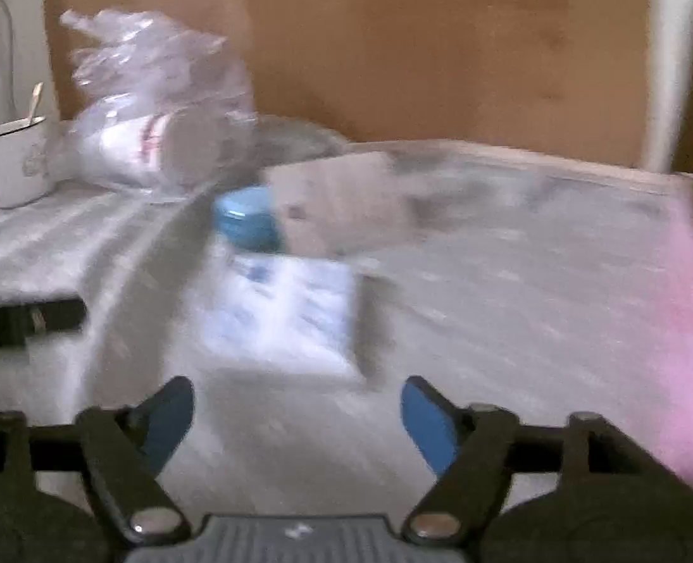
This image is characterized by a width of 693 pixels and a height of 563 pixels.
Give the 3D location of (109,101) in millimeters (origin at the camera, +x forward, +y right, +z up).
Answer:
(413, -237, 184)

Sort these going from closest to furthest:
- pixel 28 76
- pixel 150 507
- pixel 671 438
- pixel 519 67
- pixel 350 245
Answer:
pixel 150 507 < pixel 671 438 < pixel 350 245 < pixel 519 67 < pixel 28 76

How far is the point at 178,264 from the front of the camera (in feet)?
0.959

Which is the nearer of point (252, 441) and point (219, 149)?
point (252, 441)

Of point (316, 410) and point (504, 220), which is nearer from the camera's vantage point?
point (316, 410)

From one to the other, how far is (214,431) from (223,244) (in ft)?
0.556

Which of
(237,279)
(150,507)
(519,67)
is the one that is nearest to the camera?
(150,507)

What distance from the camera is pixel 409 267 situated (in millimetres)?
304

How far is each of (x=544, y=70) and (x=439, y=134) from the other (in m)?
0.121

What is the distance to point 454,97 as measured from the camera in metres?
0.409

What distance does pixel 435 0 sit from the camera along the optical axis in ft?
1.191

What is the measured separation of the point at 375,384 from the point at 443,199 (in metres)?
0.247

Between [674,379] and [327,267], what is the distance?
0.202m

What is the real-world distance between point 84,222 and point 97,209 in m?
0.026

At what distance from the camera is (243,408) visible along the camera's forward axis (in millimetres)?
190

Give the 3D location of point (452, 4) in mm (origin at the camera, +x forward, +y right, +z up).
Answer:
(361, 100, 243)

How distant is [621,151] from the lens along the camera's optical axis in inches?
14.95

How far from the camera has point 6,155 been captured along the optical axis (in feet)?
1.244

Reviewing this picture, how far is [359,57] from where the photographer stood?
16.34 inches

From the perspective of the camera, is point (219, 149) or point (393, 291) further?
point (219, 149)

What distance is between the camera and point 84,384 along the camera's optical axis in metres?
0.189

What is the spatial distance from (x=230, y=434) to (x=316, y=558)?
13.7 cm

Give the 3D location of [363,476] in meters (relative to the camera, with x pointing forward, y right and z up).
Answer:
(0.163, 0.007, -0.071)
